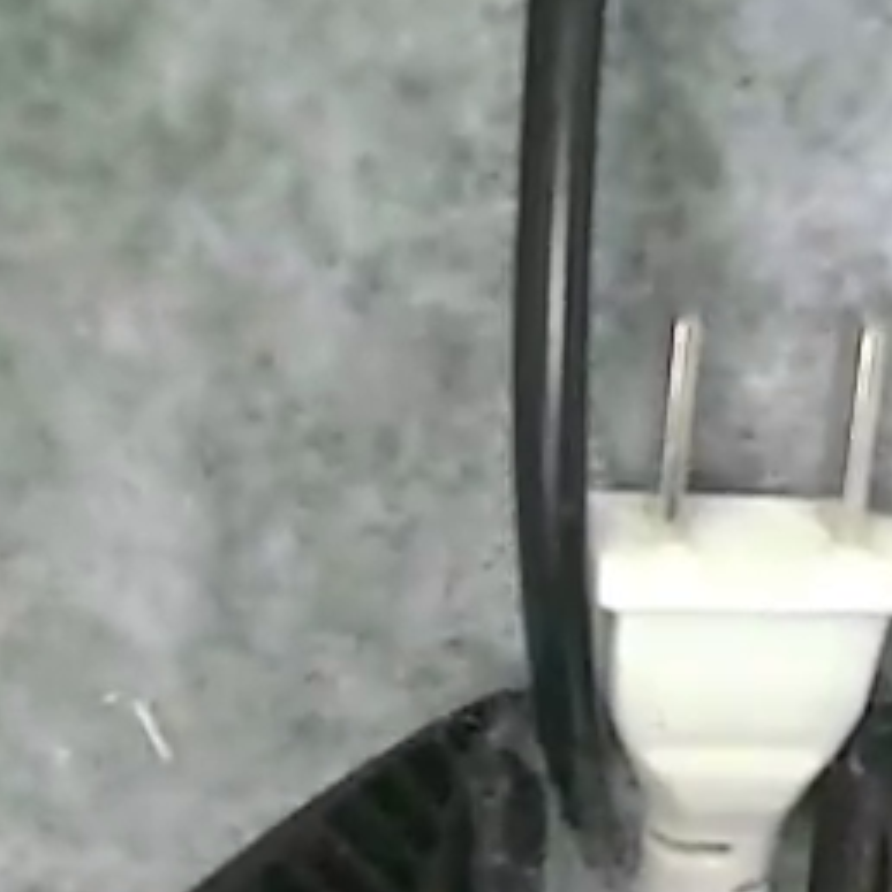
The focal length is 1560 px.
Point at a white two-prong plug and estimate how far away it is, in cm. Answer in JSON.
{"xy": [741, 620], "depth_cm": 10.2}
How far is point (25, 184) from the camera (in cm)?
10.2
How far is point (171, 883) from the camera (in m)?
0.122
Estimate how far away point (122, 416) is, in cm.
10.8
